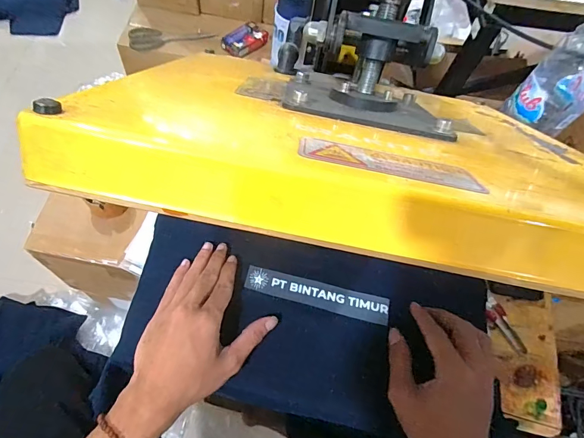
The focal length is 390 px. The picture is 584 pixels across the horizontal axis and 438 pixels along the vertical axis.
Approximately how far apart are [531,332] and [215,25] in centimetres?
87.7

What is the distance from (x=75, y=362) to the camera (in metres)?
1.087

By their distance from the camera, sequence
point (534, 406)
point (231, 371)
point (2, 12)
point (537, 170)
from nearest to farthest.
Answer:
point (537, 170), point (231, 371), point (534, 406), point (2, 12)

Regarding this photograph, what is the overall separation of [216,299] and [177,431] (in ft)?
2.636

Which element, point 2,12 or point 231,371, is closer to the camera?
point 231,371

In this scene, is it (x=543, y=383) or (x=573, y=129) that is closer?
(x=543, y=383)

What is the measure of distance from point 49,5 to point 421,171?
197.6 centimetres

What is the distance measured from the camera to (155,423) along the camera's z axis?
0.335m

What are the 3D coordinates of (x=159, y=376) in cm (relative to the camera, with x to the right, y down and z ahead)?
(-12.3, 14.6, 35.0)

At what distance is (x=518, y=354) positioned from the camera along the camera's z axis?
0.579 meters

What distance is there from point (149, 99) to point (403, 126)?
18.6 cm

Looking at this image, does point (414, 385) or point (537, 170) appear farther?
point (414, 385)

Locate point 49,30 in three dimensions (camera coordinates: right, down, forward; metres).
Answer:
(-1.066, -0.829, 1.622)

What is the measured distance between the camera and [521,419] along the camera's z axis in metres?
0.547

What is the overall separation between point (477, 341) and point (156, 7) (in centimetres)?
91.0

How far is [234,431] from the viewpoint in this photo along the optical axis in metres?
1.056

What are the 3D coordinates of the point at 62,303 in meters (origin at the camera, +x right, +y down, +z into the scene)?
(-0.669, 0.247, 1.076)

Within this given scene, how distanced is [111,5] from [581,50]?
5.597ft

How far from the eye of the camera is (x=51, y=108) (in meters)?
0.184

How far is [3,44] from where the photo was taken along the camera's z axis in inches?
59.74

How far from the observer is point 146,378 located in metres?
0.352

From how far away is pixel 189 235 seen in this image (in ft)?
1.451

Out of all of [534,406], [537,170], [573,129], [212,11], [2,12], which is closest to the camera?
[537,170]
